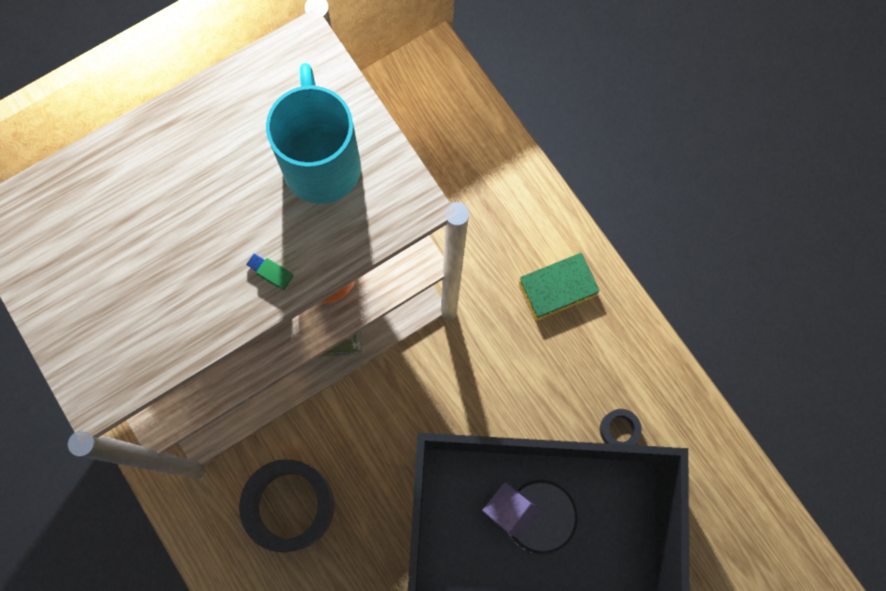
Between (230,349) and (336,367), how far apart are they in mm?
377

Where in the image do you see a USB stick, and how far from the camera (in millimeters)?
[270, 271], 779 millimeters

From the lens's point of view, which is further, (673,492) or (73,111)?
(673,492)

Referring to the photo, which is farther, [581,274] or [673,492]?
[581,274]

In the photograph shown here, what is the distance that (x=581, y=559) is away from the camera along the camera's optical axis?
110.2 centimetres

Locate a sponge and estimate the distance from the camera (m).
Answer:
[558,286], 1.159 m

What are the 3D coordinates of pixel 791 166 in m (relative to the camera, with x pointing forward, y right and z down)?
(2.032, 0.768, -0.284)

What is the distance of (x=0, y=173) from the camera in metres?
0.98

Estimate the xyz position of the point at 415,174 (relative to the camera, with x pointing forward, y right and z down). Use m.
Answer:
(0.811, -0.024, -0.107)

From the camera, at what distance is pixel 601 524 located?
43.78 inches

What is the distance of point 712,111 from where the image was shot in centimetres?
206.2

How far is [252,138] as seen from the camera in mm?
818

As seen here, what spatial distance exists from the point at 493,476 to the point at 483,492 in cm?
2.3

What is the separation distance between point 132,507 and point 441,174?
1049 millimetres

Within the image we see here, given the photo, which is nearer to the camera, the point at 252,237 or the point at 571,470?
the point at 252,237

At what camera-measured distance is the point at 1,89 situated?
2.05 meters

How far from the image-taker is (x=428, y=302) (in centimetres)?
116.5

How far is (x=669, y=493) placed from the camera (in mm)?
1057

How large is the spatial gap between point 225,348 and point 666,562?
581 millimetres
